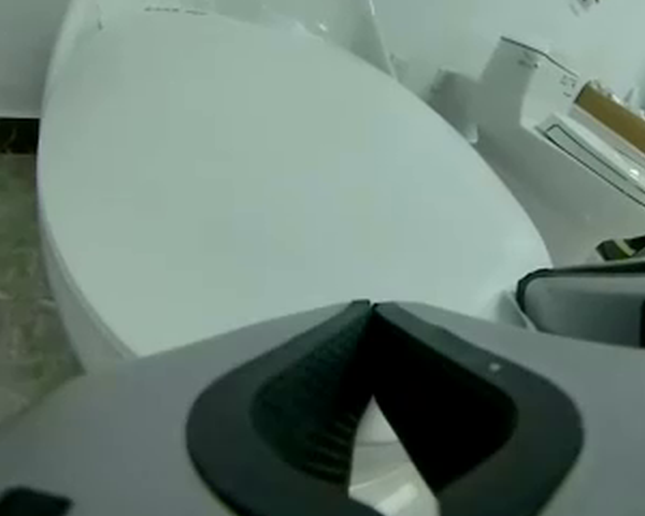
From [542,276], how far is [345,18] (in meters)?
0.450

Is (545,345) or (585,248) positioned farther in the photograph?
(585,248)

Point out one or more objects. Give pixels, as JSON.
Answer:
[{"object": "lid", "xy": [269, 173]}]

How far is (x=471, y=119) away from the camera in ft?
2.963

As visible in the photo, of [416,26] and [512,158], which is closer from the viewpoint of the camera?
[416,26]

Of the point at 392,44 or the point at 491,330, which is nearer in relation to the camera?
the point at 491,330

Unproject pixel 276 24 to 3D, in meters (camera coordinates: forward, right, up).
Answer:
(0.368, -0.075, 0.311)

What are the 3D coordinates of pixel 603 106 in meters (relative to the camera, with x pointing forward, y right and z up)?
(1.417, 1.753, 0.826)

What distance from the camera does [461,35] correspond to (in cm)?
83.5

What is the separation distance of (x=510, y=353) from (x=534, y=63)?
0.978 m

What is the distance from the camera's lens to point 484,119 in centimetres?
86.2

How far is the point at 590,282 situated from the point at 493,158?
0.982 metres

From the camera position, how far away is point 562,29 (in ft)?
3.278

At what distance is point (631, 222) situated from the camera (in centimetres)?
63.2

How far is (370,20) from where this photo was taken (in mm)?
390

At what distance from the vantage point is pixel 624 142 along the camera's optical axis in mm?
1024

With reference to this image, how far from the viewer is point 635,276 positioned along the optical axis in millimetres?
91

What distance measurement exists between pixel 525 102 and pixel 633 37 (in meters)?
2.093
